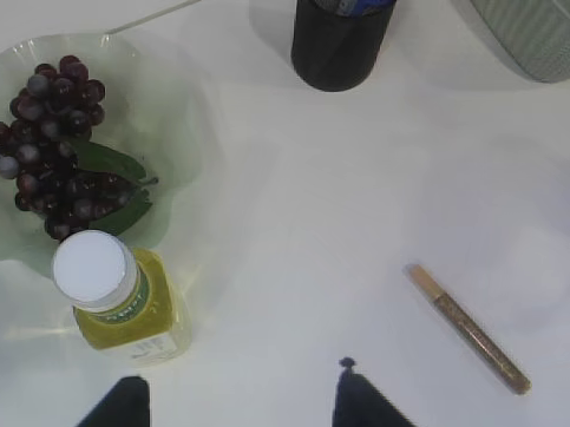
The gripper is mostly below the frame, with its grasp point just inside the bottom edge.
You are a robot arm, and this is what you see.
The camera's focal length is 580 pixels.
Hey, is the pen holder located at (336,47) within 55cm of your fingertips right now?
Yes.
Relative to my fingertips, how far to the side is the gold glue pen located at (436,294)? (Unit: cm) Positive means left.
-16.6
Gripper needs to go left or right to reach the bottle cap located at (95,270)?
left
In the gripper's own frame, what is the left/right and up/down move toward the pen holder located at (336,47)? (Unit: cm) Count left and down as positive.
[-8.4, -6.6]
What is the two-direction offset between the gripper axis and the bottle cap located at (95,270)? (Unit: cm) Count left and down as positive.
[7.2, 3.6]
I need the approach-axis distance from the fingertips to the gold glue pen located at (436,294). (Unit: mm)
342
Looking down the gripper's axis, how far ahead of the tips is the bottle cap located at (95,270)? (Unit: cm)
17.3
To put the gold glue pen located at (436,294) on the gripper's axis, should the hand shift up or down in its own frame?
down
